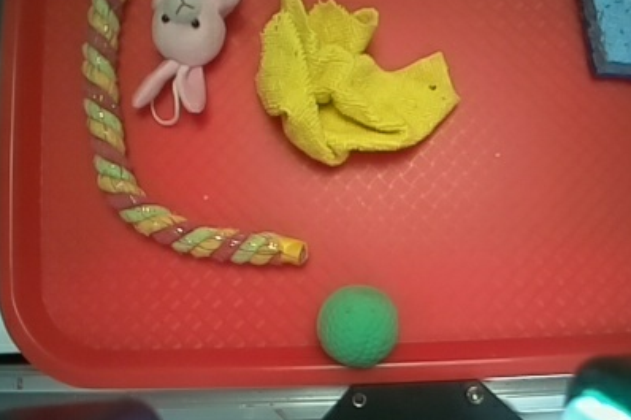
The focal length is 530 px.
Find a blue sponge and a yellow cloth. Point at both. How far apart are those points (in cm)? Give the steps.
Blue sponge: at (614, 16), depth ~ 28.3 cm
Yellow cloth: at (348, 86), depth ~ 26.2 cm
Difference across the image ~ 15.4 cm
Depth difference = 28.3 - 26.2 = 2.1 cm
Total distance = sqrt(difference across the image**2 + depth difference**2) = sqrt(15.4**2 + 2.1**2) = 15.5 cm
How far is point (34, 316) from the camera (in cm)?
27.1
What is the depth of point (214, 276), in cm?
28.2
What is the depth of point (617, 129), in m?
0.299
